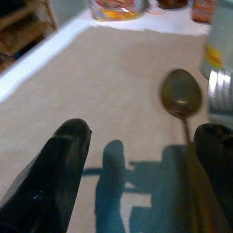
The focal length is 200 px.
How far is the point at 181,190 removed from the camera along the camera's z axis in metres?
0.126

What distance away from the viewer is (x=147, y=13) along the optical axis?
0.341 meters

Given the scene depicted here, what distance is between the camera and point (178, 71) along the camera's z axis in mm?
190

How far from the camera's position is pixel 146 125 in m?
0.168

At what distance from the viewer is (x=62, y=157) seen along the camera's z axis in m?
0.070

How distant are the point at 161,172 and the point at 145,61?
149mm

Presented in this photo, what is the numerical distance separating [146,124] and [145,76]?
0.073 m

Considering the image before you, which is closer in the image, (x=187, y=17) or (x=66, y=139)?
(x=66, y=139)

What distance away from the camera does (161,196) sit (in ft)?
0.411

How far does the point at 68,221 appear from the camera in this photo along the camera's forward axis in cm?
7.6

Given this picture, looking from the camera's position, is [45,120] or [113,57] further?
[113,57]

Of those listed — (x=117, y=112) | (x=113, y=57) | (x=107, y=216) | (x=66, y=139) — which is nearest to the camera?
(x=66, y=139)

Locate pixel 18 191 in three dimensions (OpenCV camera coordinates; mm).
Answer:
(-29, 22, 60)

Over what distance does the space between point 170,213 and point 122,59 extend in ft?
0.612

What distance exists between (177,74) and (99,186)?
0.122 m

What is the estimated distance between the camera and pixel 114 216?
0.398ft

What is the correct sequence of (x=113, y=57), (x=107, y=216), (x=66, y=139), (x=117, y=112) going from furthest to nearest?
1. (x=113, y=57)
2. (x=117, y=112)
3. (x=107, y=216)
4. (x=66, y=139)

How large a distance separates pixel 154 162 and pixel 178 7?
29.7 cm

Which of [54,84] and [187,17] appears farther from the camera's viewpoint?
[187,17]

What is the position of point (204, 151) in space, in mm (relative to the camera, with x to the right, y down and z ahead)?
(42, 17, 92)

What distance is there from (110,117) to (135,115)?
0.077 ft

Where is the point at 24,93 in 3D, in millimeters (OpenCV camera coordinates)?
(-100, -26, 220)

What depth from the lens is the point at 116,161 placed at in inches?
5.81
